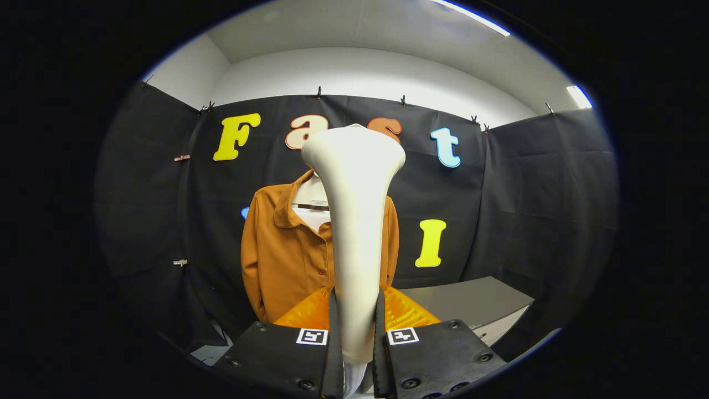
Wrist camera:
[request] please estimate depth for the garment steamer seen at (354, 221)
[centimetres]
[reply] 11.0 cm.
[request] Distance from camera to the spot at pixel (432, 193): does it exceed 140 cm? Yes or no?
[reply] No.
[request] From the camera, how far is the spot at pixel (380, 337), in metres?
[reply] 0.065 m.
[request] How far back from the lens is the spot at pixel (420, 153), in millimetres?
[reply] 886 mm.
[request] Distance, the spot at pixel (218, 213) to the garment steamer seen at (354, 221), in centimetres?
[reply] 97.2 cm.
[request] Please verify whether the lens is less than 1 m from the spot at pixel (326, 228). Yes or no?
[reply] Yes.
